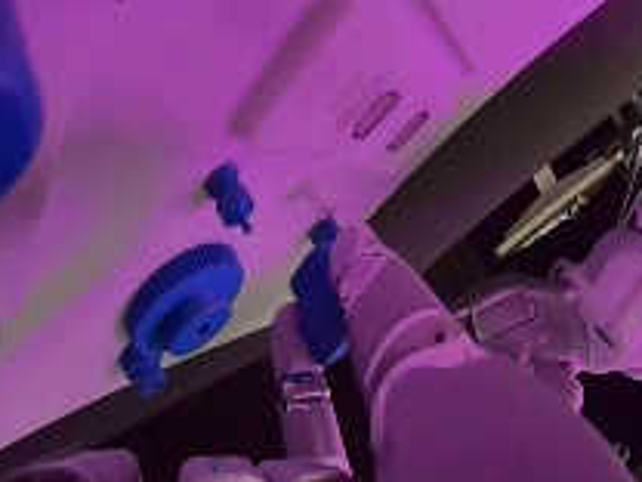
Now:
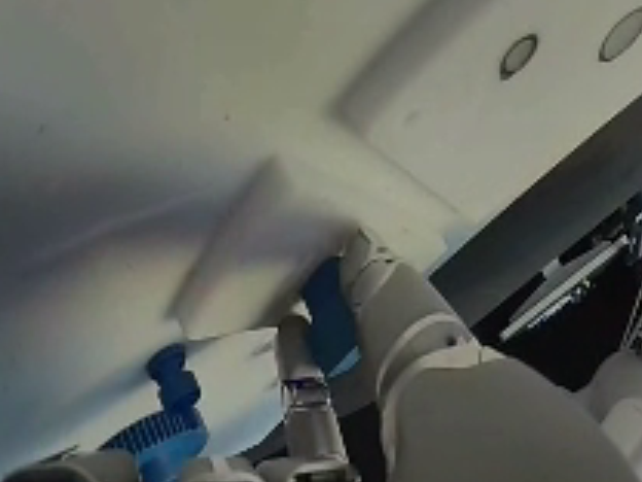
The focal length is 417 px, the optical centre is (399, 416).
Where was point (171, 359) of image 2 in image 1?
[228, 174]
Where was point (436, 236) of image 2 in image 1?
[451, 94]
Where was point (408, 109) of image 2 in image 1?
out of view
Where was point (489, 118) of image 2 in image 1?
out of view
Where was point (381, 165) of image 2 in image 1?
[414, 7]
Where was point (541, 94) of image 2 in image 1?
out of view
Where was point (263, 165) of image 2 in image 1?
out of view
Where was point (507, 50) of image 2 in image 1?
out of view
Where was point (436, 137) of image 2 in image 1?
out of view
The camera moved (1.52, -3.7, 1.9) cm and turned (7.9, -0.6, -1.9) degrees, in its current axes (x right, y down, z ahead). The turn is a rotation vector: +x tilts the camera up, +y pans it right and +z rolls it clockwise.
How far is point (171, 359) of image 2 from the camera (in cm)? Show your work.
Match in image 1: (228, 174)
Lens distortion: too large to triangulate
Depth ≈ 12.2 cm
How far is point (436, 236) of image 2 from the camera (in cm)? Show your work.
Match in image 1: (451, 94)
Lens distortion: too large to triangulate
Depth ≈ 17.8 cm
